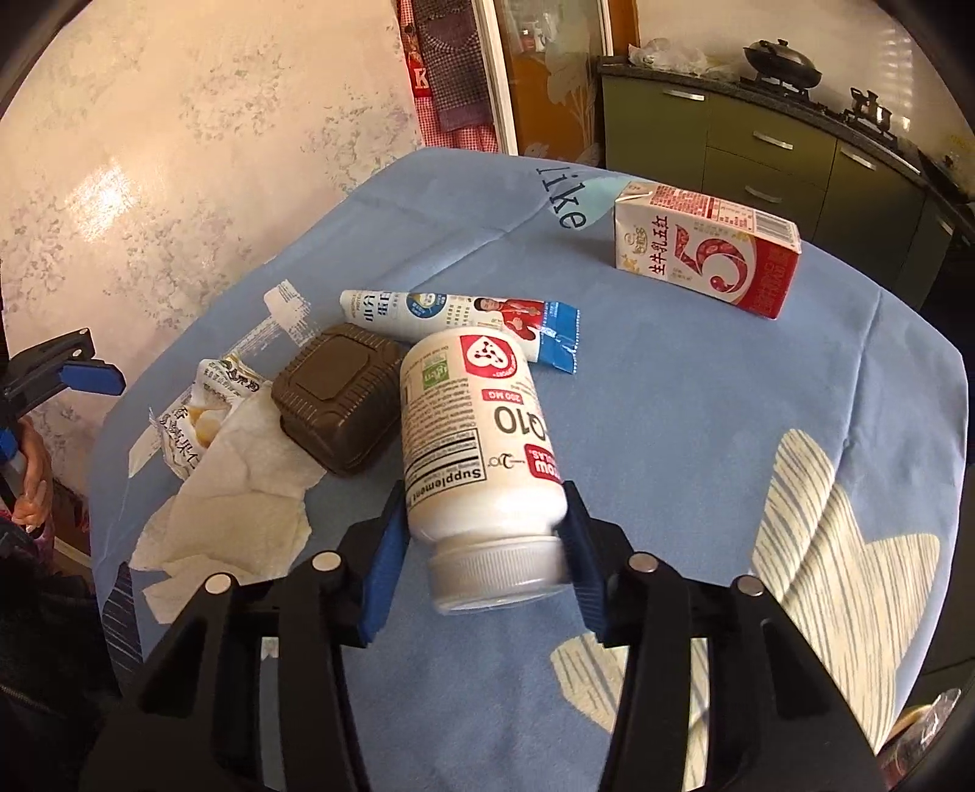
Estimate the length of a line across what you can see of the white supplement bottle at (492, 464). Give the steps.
Real span ≈ 4.4 cm
Endpoints: (405, 483), (553, 451)
Apparent span = √((553 − 405)² + (483 − 451)²) = 151 px
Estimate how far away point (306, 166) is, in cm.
71.8
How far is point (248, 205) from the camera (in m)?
0.65
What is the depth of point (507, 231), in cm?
27.9
